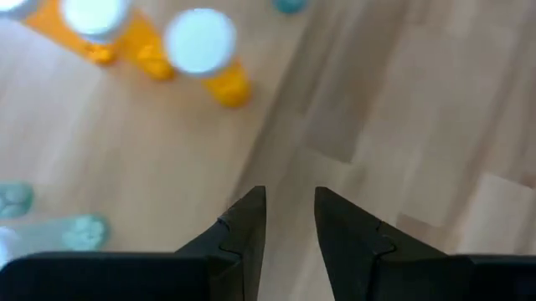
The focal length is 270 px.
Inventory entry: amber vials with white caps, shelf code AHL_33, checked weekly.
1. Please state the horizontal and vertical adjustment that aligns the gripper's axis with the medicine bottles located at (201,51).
0.037m to the left / 0.056m up
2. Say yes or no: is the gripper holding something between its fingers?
No, there is nothing between the gripper's fingers.
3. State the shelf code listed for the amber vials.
AHL_33
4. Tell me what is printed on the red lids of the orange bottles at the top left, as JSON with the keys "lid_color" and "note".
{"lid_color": "white", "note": "The lids of the orange bottles are white, not red, and no printing can be made out on them."}
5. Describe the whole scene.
A black two-fingered gripper reaches in from the bottom edge over a blurry light wood-toned surface, with a wood-plank pattern on the right. Several orange bottles with white lids stand at the top left, and some teal-green items are at the left edge. A small part of a teal object also shows at the top.
